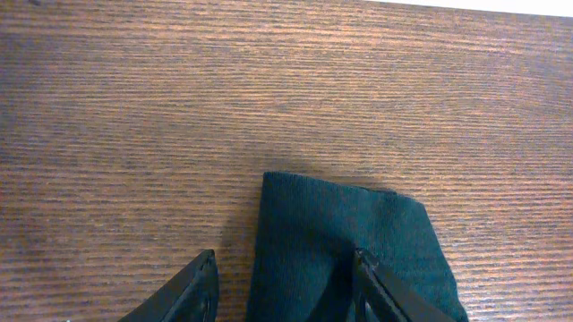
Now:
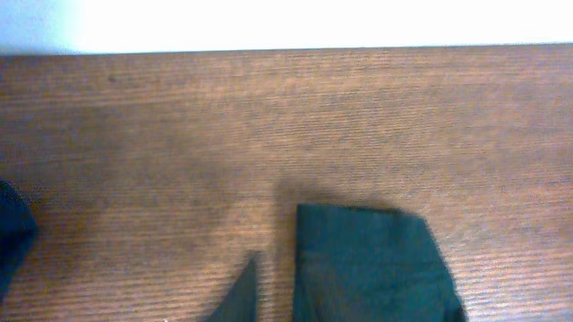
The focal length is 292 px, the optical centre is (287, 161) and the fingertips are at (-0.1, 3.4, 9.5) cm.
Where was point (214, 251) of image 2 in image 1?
[147, 229]
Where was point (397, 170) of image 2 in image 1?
[389, 144]
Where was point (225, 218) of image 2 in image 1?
[166, 187]
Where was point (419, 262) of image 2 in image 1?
[415, 256]
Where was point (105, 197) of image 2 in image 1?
[4, 148]
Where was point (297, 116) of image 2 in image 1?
[272, 68]
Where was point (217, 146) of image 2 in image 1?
[166, 95]
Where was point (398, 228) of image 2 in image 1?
[391, 211]
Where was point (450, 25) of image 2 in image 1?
out of view
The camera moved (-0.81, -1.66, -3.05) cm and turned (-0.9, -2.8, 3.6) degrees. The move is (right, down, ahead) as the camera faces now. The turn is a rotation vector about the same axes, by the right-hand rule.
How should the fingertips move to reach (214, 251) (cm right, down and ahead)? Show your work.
Match in image 1: (147, 229)
Lens distortion: small
Without the rotation = (147, 229) rotated by (0.9, 2.8, -3.6) degrees = (169, 231)
Parallax in x = 169 - 214 = -45 px
Pixels from centre = 169 - 287 = -118 px
Depth = (focal length × move right - pixels from centre × move ahead) / parallax = (292 × (-0.81) - (-118) × (-3.05)) / (-45) = (-236.52 - 359.9) / (-45) = -596.42 / (-45) = 13.3 cm
Right of the camera = (x - centre x) × depth / focal length = (214 - 287) × 13.3 / 292 = -3.3 cm
Down from the camera = (y - centre y) × depth / focal length = (251 - 161) × 13.3 / 292 = 4.1 cm
Offset = (right, down, depth) - fingertips = (-3.3, 4.1, 13.3) - (-0.1, 3.4, 9.5) = (-3.2, 0.7, 3.8) cm
Is that point where the fingertips would close? no
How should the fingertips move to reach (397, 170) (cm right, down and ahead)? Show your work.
Match in image 1: (389, 144)
Lens distortion: small
Without the rotation = (389, 144) rotated by (0.9, 2.8, -3.6) degrees = (404, 132)
Parallax in y = 132 - 170 = -38 px
Pixels from centre = 132 - 161 = -29 px
Depth = (focal length × move down - pixels from centre × move ahead) / parallax = (292 × (-1.66) - (-29) × (-3.05)) / (-38) = (-484.72 - 88.45) / (-38) = -573.17 / (-38) = 15.1 cm
Right of the camera = (x - centre x) × depth / focal length = (397 - 287) × 15.1 / 292 = 5.7 cm
Down from the camera = (y - centre y) × depth / focal length = (170 - 161) × 15.1 / 292 = 0.5 cm
Offset = (right, down, depth) - fingertips = (5.7, 0.5, 15.1) - (-0.1, 3.4, 9.5) = (5.8, -2.9, 5.6) cm
Is that point where the fingertips would close? no
